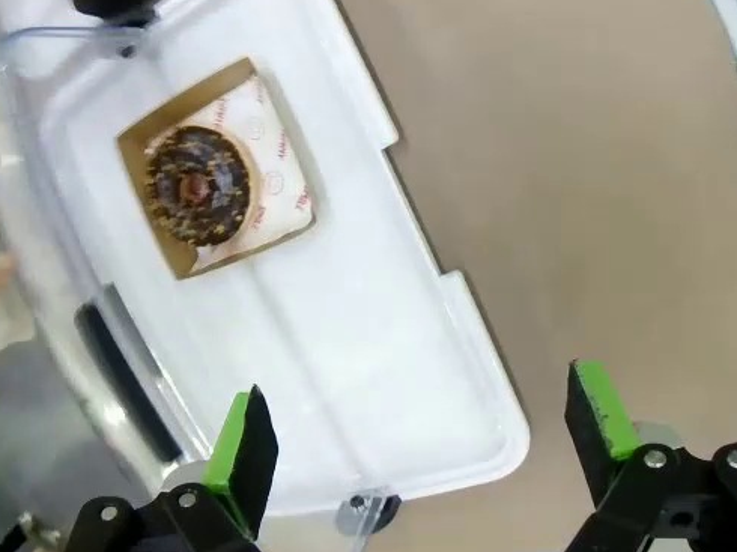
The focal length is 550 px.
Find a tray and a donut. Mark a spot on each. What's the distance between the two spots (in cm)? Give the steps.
Tray: pixel (366, 348), depth ≈ 42.9 cm
Donut: pixel (196, 175), depth ≈ 40.1 cm
Difference across the image ≈ 18.8 cm
Depth difference = 42.9 - 40.1 = 2.8 cm
Total distance = sqrt(difference across the image^2 + depth difference^2) = sqrt(18.8^2 + 2.8^2) = 19.0 cm
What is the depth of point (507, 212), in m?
0.380
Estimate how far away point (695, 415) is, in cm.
37.9
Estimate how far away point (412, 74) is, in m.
0.373
